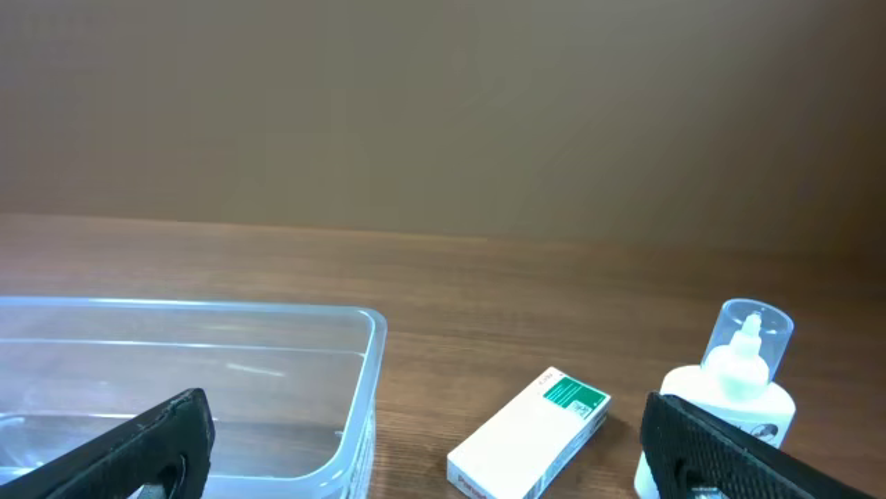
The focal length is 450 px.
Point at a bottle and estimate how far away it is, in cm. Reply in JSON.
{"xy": [727, 386], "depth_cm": 22.3}
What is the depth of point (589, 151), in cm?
57.1
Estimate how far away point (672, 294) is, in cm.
50.2
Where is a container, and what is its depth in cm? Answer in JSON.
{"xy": [100, 355], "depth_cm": 32.1}
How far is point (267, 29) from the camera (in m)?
0.548
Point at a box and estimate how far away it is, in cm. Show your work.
Pixel: (505, 463)
Edges: (502, 407), (557, 471)
Span in pixels = √((557 - 502)² + (471 - 407)²) = 84 px
Real span ≈ 5.2 cm
Distance from the camera = focal length · real span / span in pixels = 450 · 5.2 / 84 = 27.9 cm
